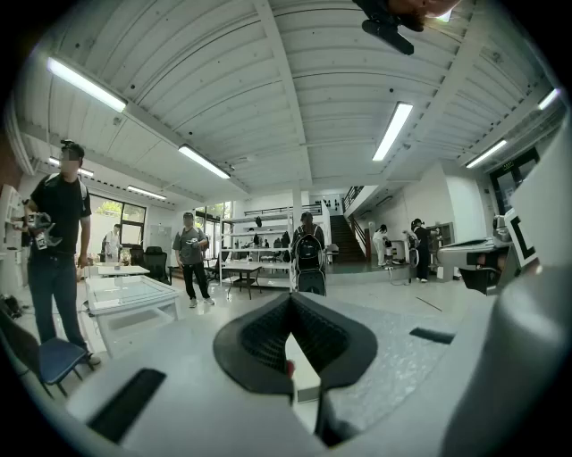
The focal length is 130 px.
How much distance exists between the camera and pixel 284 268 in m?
3.09

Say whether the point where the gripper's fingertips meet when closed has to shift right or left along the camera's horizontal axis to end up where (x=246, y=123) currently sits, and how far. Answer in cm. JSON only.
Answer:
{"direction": "left", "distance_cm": 65.9}

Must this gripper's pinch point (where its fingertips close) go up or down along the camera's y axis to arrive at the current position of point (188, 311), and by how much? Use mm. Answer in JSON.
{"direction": "down", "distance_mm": 1396}

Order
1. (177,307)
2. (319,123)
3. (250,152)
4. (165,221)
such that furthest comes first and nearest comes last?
(165,221), (250,152), (319,123), (177,307)

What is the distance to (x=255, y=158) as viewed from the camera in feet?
7.43

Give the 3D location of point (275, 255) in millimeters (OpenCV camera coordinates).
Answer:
(-366, 845, 3995)

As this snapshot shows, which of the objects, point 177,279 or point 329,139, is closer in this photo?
point 329,139

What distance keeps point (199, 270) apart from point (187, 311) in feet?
2.53

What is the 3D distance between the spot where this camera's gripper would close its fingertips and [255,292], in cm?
329.5

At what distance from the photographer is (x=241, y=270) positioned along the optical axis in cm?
249.1

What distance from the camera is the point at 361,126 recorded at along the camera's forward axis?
5.851ft

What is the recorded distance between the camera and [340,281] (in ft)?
11.05

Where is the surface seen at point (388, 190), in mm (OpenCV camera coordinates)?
(3895, -1447, 4450)

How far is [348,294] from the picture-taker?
2.59 m

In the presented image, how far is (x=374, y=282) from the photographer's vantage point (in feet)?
10.19

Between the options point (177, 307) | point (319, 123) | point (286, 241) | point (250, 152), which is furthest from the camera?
point (286, 241)

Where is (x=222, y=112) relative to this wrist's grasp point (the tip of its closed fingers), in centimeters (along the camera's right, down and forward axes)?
(-94.6, -170.9, 135.3)

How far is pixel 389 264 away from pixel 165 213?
843.3cm

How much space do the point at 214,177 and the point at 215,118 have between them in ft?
6.47

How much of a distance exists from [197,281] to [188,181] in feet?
9.35

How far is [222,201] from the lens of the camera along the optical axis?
436.9 centimetres

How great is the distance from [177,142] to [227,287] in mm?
3410

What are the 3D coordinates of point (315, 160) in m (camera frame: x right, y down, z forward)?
(0.620, -1.548, 2.871)

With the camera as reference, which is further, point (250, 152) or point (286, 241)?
point (286, 241)

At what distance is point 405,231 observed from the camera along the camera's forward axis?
13.066 ft

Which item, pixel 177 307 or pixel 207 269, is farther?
pixel 207 269

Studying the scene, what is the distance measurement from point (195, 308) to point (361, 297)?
3.17 meters
